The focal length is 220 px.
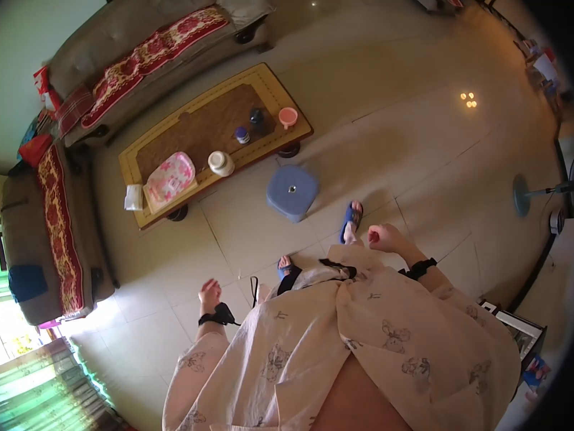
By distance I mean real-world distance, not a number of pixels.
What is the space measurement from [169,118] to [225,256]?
94.1 centimetres

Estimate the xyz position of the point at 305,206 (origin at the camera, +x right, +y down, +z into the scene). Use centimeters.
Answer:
(10.0, -4.7, 121.4)

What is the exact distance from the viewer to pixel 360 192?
1.331 m

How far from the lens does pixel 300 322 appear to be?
257 millimetres

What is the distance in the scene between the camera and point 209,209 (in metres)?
1.393

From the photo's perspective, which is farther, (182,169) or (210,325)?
(182,169)

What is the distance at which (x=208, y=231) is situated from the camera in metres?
1.393

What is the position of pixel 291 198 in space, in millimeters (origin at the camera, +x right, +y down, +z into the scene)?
(25, -90, 1138)

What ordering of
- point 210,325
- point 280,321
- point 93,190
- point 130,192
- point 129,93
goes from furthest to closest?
point 93,190
point 129,93
point 130,192
point 210,325
point 280,321

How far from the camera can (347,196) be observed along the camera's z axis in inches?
52.20

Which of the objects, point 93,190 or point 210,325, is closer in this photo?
point 210,325

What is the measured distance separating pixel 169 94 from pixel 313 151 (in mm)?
1208

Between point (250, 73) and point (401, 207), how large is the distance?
125.0cm

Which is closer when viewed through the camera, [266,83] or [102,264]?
[266,83]

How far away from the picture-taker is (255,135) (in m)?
0.995

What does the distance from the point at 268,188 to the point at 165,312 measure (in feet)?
4.061

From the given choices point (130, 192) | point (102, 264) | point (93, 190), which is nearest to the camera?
point (130, 192)

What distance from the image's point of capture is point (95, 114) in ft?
3.340

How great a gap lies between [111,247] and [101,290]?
38.8 cm

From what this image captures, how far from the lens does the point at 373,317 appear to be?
0.224m

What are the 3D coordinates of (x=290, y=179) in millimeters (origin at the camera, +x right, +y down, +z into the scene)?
(19, -183, 1126)

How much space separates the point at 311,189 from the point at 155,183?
2.723ft

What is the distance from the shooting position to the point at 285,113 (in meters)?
0.958
